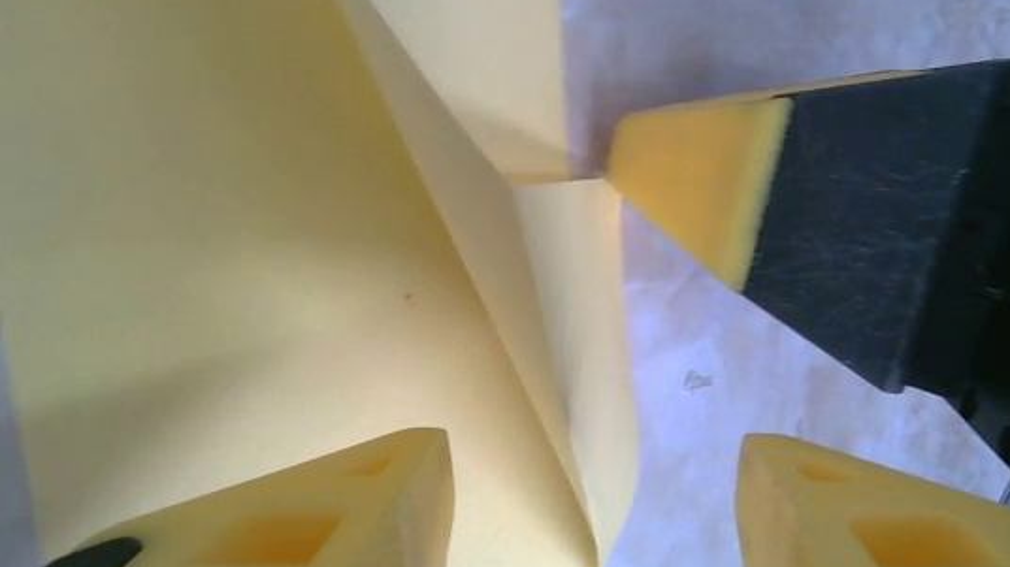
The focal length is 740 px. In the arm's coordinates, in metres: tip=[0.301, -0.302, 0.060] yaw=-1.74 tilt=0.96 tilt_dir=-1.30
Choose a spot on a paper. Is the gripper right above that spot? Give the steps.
Paper: pixel (240, 289)
Going straight down, the gripper lands at: (377, 387)
Offset right in the picture ≈ -0.022 m
Offset up in the picture ≈ 0.020 m
Picture right, in the arm's axes = (cos(yaw), sin(yaw)) = (cos(-1.74), sin(-1.74)) = (-0.168, -0.986)
Picture up, in the arm's axes = (-sin(yaw), cos(yaw)) = (0.986, -0.168)
Move = offset right × picture right + offset up × picture up = -0.022 × (-0.168, -0.986) + 0.020 × (0.986, -0.168) = (0.023, 0.018) m
Target = tip + move = (0.301, -0.302) + (0.023, 0.018) = (0.324, -0.284) m
Distance to move = √(0.023² + 0.018²) = 0.029 m
Lined up (within 0.02 m)? 0.029 ≥ 0.02, so no
